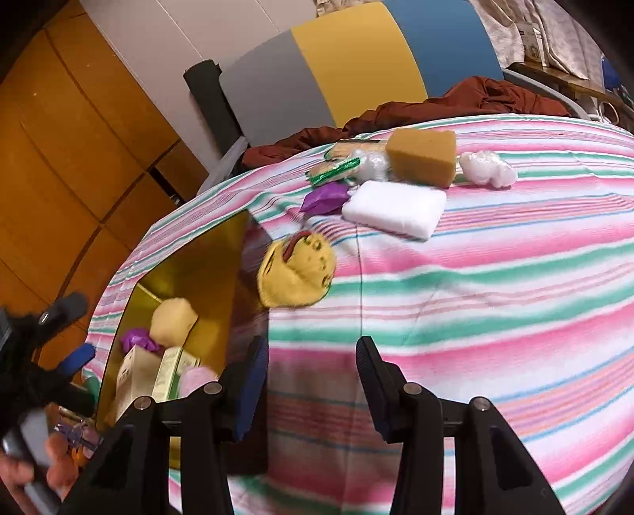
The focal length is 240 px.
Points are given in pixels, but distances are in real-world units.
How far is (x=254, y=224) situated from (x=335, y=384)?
0.193m

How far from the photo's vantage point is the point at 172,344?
255mm

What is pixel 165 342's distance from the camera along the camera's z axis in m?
0.255

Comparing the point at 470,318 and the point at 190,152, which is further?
the point at 190,152

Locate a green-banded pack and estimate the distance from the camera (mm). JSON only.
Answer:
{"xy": [337, 168], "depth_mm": 254}

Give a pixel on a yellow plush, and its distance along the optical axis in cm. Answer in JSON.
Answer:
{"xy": [297, 273], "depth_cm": 19.7}

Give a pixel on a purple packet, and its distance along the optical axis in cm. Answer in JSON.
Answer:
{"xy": [323, 197], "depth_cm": 24.7}

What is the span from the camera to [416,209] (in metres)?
0.198

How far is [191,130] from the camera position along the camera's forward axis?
3.642 ft

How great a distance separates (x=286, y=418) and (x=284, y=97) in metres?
0.991

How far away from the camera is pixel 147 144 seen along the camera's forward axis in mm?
902

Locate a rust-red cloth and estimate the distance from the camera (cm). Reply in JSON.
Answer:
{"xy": [455, 99], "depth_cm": 37.4}

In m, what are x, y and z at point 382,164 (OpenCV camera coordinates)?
(0.082, -0.126, 0.248)

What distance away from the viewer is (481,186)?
0.204m

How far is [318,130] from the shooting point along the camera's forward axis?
1.575 ft

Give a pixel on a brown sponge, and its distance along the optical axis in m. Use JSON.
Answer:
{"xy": [422, 157], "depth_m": 0.208}

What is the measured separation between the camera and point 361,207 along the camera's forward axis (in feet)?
0.753

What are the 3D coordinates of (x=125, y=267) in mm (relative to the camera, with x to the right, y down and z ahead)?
(-614, -25, 628)

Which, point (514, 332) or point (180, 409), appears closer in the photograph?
point (180, 409)

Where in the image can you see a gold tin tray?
(234, 277)

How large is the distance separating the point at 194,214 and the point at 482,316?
1.882ft

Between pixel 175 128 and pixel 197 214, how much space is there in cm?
107.6

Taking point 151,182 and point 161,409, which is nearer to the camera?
point 161,409
